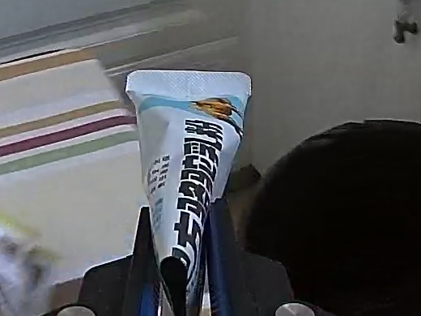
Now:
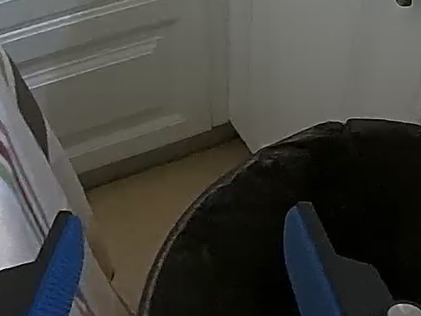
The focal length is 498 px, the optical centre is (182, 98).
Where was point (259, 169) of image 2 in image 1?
[303, 152]
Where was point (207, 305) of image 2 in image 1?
[272, 254]
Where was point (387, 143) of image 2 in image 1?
[392, 137]
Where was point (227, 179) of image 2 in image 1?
[282, 161]
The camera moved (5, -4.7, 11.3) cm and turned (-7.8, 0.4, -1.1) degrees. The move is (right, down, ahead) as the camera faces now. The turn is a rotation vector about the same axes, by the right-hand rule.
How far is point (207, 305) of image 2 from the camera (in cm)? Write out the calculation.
In image 1: (272, 254)
Lens distortion: too large to triangulate
Estimated depth: about 26.6 cm
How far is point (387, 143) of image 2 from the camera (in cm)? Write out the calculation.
In image 1: (392, 137)
Lens distortion: too large to triangulate
Estimated depth: about 30.1 cm
